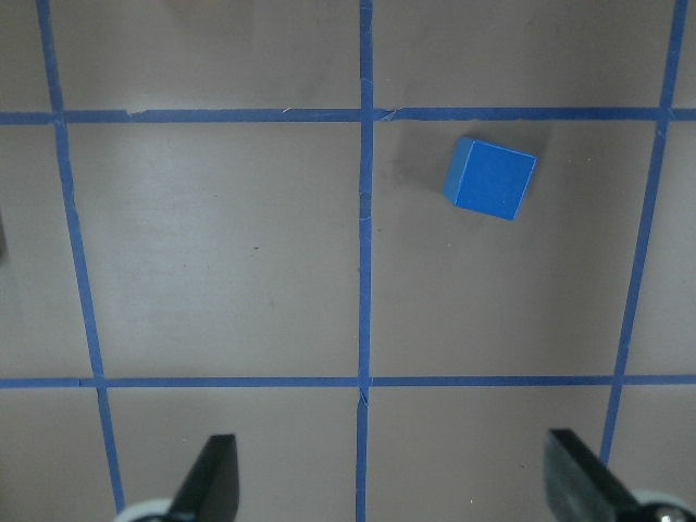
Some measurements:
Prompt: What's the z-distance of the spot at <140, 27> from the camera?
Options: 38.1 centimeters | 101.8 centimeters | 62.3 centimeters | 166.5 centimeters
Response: 38.1 centimeters

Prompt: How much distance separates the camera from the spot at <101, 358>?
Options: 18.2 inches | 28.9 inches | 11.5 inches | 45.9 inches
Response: 18.2 inches

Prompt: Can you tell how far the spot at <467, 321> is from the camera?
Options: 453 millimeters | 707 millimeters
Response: 453 millimeters

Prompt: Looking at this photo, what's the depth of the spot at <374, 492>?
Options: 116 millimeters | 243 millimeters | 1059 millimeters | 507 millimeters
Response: 507 millimeters

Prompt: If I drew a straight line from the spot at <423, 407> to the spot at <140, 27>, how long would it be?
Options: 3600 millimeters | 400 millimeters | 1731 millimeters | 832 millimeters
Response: 400 millimeters

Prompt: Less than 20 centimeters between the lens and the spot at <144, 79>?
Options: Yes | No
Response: No

